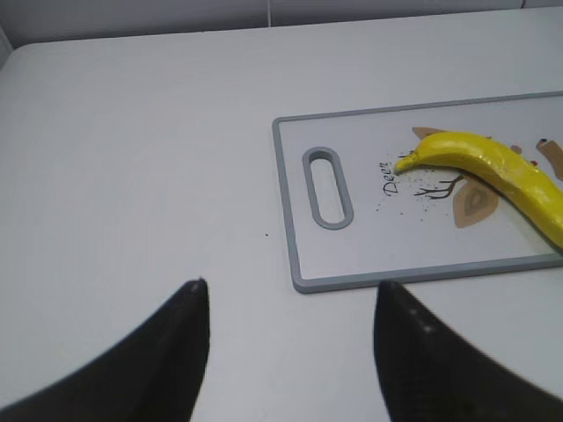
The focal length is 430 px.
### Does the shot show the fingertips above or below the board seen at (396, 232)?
Below.

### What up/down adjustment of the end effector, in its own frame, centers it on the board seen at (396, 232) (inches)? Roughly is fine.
Down 4 in.

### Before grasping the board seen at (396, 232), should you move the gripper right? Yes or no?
Yes.

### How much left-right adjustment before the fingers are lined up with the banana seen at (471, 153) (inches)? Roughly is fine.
Right 7 in.

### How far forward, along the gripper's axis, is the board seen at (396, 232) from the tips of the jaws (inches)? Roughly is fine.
10 in.

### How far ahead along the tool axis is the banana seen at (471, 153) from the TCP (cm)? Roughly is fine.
31 cm.

